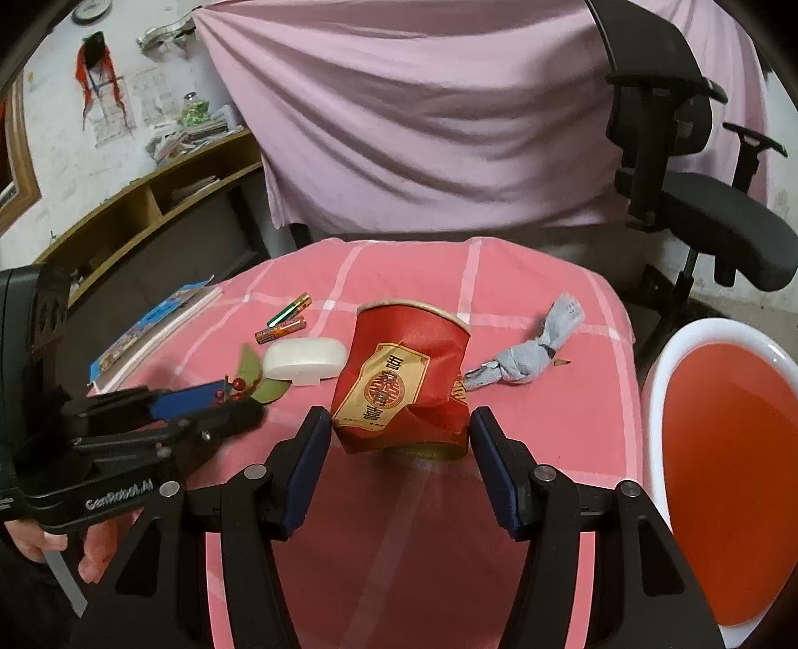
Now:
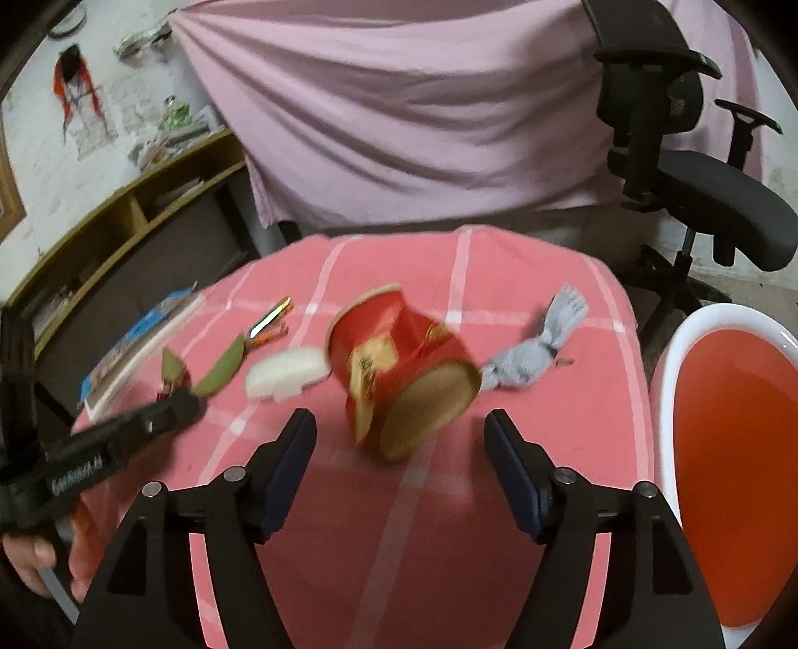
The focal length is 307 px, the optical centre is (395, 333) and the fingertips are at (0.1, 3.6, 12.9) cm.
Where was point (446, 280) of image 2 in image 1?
[456, 286]
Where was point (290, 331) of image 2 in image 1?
[308, 324]
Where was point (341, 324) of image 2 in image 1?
[357, 322]
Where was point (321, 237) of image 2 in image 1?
[337, 241]
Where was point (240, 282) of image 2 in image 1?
[258, 277]
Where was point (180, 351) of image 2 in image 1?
[196, 340]
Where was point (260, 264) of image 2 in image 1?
[278, 262]
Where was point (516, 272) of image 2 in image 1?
[521, 282]
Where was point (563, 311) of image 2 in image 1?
[561, 317]
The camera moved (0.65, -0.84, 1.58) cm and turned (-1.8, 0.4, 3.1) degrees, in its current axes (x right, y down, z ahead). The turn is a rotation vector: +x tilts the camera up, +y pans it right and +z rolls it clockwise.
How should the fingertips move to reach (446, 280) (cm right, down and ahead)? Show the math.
Match in image 1: (456, 286)
Lens distortion: small
With the camera's turn undone = (456, 286) rotated by (1.8, -0.4, -3.1) degrees = (451, 273)
Shift in y = 273 - 280 = -7 px, too small to triangulate
Depth by eye ~ 20.4 cm
Right of the camera = (x - centre x) * depth / focal length = (446 - 395) * 20.4 / 307 = 3.4 cm
Down from the camera = (y - centre y) * depth / focal length = (280 - 333) * 20.4 / 307 = -3.5 cm
From the fingertips = (right, down, depth) - fingertips = (3.4, -3.5, 20.4) - (0.1, 3.6, 12.9) = (3.3, -7.1, 7.5) cm
Between the fingers? no
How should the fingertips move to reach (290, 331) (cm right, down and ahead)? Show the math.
Match in image 1: (308, 324)
Lens distortion: too large to triangulate
Depth by eye ~ 21.3 cm
Right of the camera ~ -7.6 cm
Down from the camera ~ -0.2 cm
From the fingertips = (right, down, depth) - fingertips = (-7.6, -0.2, 21.3) - (0.1, 3.6, 12.9) = (-7.7, -3.8, 8.4) cm
Between the fingers? no
